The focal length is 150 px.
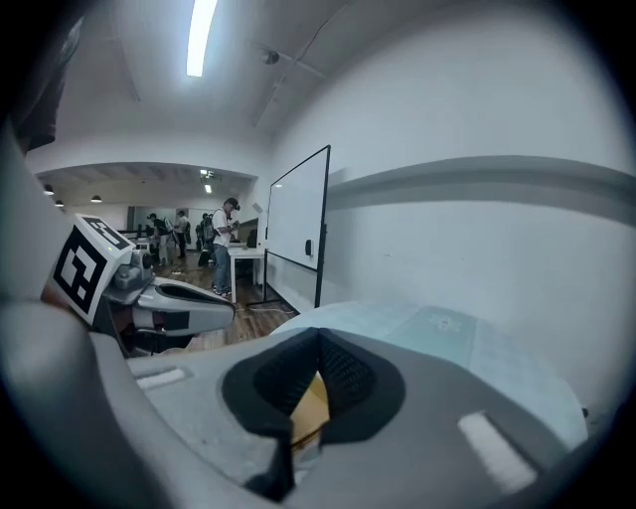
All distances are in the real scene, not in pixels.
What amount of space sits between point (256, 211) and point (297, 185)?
1951 mm

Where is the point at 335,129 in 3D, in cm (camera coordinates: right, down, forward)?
(14.9, -112.5, 112.3)

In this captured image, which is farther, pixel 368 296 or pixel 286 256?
pixel 286 256

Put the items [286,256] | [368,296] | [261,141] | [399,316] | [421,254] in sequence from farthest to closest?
[261,141] → [286,256] → [368,296] → [421,254] → [399,316]

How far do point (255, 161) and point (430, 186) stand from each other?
2.965 metres

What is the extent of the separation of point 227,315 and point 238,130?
11.466 ft

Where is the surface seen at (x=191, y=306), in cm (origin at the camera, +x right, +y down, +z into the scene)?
(-12.6, 5.2, 11.7)

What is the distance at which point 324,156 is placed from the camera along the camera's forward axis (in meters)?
0.984

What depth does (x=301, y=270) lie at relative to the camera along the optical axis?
1.851 metres

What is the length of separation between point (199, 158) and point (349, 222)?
2.781m

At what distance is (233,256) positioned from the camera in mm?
2011

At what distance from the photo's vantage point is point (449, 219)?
63.7cm

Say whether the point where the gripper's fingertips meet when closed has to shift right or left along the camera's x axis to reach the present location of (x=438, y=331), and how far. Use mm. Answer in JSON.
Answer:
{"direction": "right", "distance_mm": 473}

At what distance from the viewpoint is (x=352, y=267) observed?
1.207m

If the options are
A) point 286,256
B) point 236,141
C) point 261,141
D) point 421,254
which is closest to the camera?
point 421,254

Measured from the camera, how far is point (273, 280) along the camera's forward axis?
104.88 inches

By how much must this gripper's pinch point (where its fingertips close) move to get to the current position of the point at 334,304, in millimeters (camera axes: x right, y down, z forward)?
(83, 196, 604)

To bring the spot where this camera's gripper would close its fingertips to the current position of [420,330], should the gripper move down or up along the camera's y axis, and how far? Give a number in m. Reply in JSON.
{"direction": "down", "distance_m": 0.242}

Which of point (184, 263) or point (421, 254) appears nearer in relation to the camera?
point (421, 254)

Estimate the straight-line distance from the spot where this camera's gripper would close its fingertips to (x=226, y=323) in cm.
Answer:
10.6

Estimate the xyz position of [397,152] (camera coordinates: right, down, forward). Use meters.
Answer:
(0.456, -0.585, 0.708)

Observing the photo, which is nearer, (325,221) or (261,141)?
(325,221)

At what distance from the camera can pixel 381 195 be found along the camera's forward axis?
3.215ft

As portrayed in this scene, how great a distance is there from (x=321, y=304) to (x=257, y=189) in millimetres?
2409

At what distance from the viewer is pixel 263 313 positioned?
1924 millimetres

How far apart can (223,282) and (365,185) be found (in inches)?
100.31

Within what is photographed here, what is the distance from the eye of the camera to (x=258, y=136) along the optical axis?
2441 millimetres
